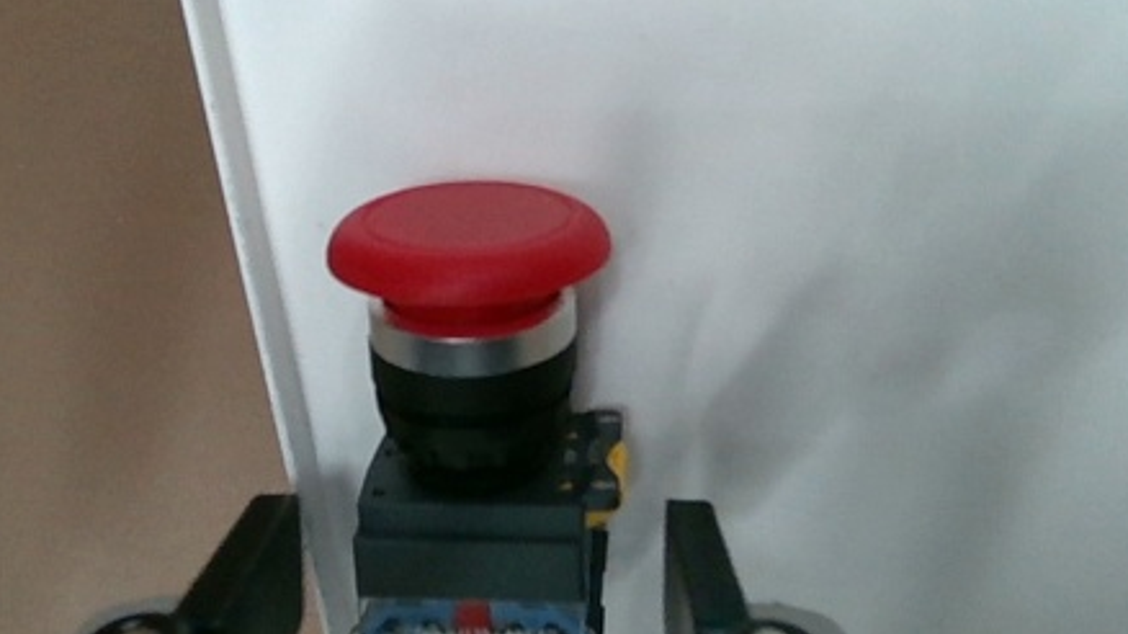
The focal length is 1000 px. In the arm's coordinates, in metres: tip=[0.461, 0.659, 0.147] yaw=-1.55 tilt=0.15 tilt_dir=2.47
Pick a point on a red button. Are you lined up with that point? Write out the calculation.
Red button: at (472, 431)
Going straight down, the gripper lands at: (489, 552)
Offset right in the picture ~ 0.001 m
Offset up in the picture ~ 0.029 m
Picture right, in the arm's axes = (cos(yaw), sin(yaw)) = (cos(-1.55), sin(-1.55)) = (0.021, -1.000)
Picture up, in the arm's axes = (-sin(yaw), cos(yaw)) = (1.000, 0.021)
Move = offset right * picture right + offset up * picture up = 0.001 * (0.021, -1.000) + 0.029 * (1.000, 0.021) = (0.029, 0.000) m
Target = tip + move = (0.461, 0.659) + (0.029, 0.000) = (0.490, 0.659) m
Distance to move = sqrt(0.029**2 + 0.000**2) = 0.029 m
Lined up (within 0.02 m)? 0.029 >= 0.02, so no
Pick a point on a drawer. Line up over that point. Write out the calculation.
Drawer: at (884, 83)
Going straight down, the gripper lands at: (489, 552)
Offset right in the picture ~ 0.060 m
Offset up in the picture ~ 0.077 m
Picture right, in the arm's axes = (cos(yaw), sin(yaw)) = (cos(-1.55), sin(-1.55)) = (0.021, -1.000)
Picture up, in the arm's axes = (-sin(yaw), cos(yaw)) = (1.000, 0.021)
Move = offset right * picture right + offset up * picture up = 0.060 * (0.021, -1.000) + 0.077 * (1.000, 0.021) = (0.078, -0.058) m
Target = tip + move = (0.461, 0.659) + (0.078, -0.058) = (0.539, 0.601) m
Distance to move = sqrt(0.078**2 + (-0.058)**2) = 0.097 m
Lined up before moving (within 0.02 m)? 0.097 >= 0.02, so no
